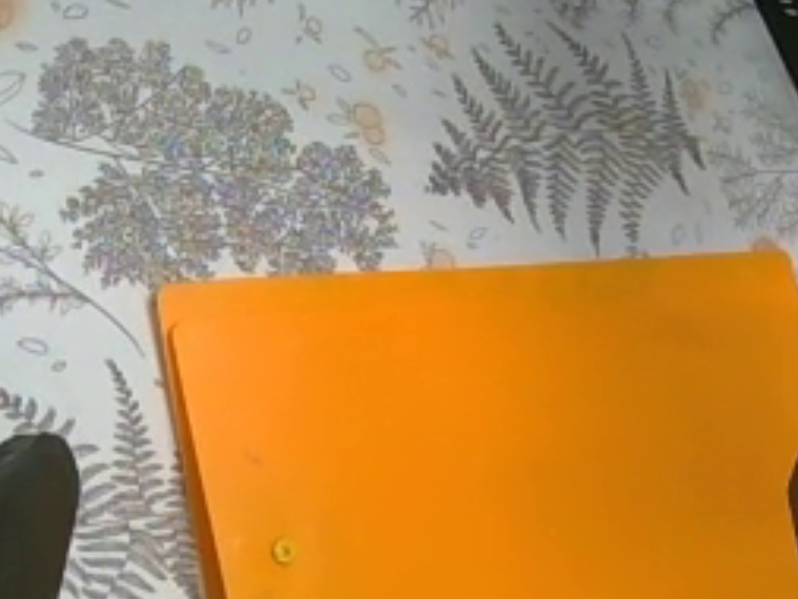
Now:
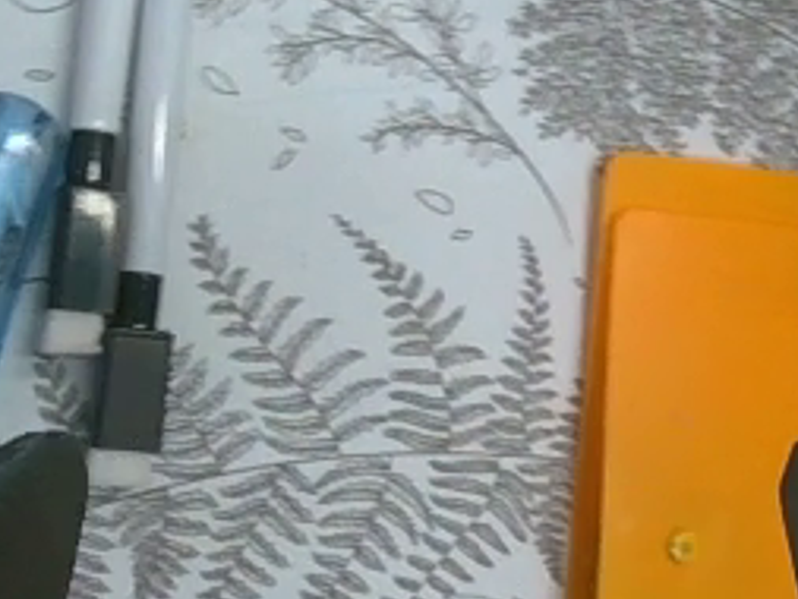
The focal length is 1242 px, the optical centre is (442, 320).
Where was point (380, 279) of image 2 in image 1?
[3, 408]
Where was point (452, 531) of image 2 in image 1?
[105, 582]
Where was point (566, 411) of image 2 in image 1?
[172, 477]
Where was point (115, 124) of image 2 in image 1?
out of view
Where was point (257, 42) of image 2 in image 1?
out of view
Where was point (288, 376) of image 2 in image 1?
out of view
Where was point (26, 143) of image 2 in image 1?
out of view
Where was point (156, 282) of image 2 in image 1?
out of view
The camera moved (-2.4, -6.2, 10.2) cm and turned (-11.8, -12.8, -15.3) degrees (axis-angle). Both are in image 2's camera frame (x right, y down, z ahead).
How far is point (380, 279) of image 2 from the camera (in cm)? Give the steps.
In image 1: (3, 408)
Lens distortion: small
Corrected for the turn = (3, 408) rotated by (11.8, 12.8, 15.3) degrees = (317, 76)
Parallax in y = 76 - 279 = -203 px
Pixels from centre = 76 - 320 = -244 px
Depth = (focal length * move down - pixels from centre * move ahead) / parallax = (1242 * (-6.2) - (-244) * 10.2) / (-203) = (-7700.4 - (-2488.8)) / (-203) = -5211.6 / (-203) = 25.7 cm
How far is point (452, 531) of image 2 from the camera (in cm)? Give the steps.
In image 1: (105, 582)
Lens distortion: small
Corrected for the turn = (105, 582) rotated by (11.8, 12.8, 15.3) degrees = (371, 263)
Parallax in y = 263 - 531 = -268 px
Pixels from centre = 263 - 320 = -57 px
Depth = (focal length * move down - pixels from centre * move ahead) / parallax = (1242 * (-6.2) - (-57) * 10.2) / (-268) = (-7700.4 - (-581.4)) / (-268) = -7119 / (-268) = 26.6 cm
